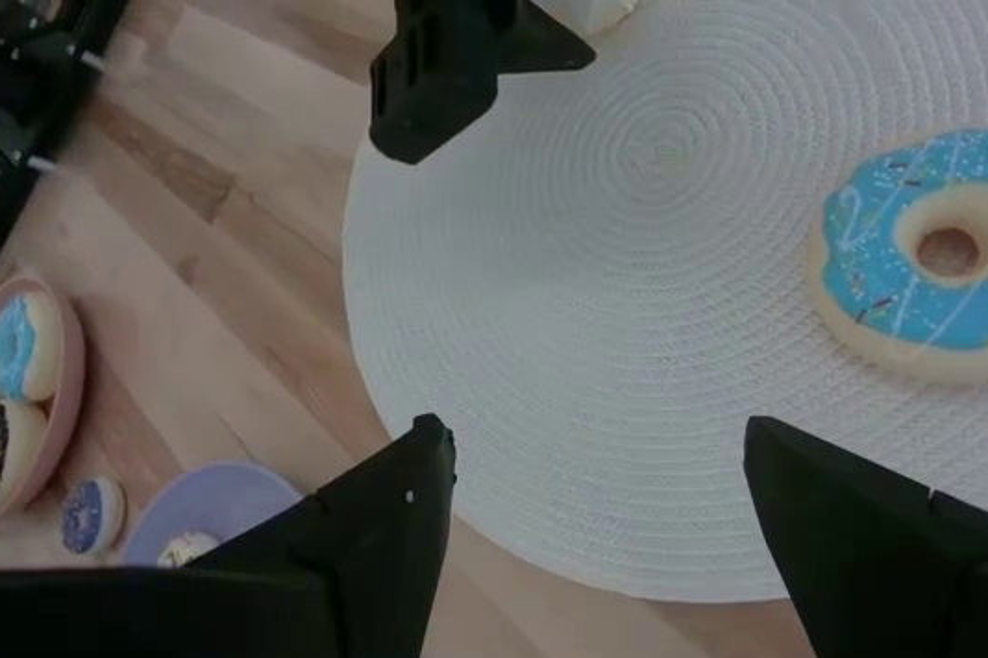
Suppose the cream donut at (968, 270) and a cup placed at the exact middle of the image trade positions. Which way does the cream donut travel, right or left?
left

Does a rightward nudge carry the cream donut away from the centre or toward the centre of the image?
away from the centre

